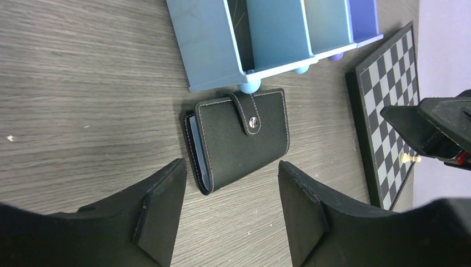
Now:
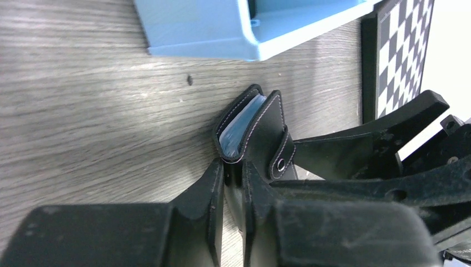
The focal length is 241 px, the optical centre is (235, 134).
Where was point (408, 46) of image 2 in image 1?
[395, 93]
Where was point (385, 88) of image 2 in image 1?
[377, 128]
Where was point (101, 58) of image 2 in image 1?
[164, 92]
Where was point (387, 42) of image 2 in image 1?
[370, 91]
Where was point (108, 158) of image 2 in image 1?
[161, 152]
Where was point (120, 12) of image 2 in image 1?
[175, 68]
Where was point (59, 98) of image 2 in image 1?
[140, 112]
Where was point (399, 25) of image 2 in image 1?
[380, 77]
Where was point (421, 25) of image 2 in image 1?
[406, 78]
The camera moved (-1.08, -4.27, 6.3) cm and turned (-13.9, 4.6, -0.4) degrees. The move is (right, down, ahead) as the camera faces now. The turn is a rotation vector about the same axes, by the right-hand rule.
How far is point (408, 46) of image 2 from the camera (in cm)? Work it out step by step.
In image 1: (395, 93)
Lens distortion: small
With the camera's turn undone = (395, 93) rotated by (13.9, -4.6, 0.4) degrees = (379, 34)
Shift in x = 379 - 408 = -29 px
Pixels from centre = 379 - 235 = 144 px
Depth = (focal length · move right - pixels from centre · move ahead) / shift = (241 · (-1.08) - 144 · 6.3) / (-29) = (-260.28 - 907.2) / (-29) = -1167.48 / (-29) = 40.3 cm
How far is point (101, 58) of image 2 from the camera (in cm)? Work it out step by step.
In image 1: (164, 92)
Lens distortion: small
With the camera's turn undone = (164, 92) rotated by (13.9, -4.6, 0.4) degrees = (136, 25)
Shift in x = 136 - 101 = 35 px
Pixels from centre = 136 - 235 = -99 px
Depth = (focal length · move right - pixels from centre · move ahead) / shift = (241 · (-1.08) - (-99) · 6.3) / 35 = (-260.28 - (-623.7)) / 35 = 363.42 / 35 = 10.4 cm
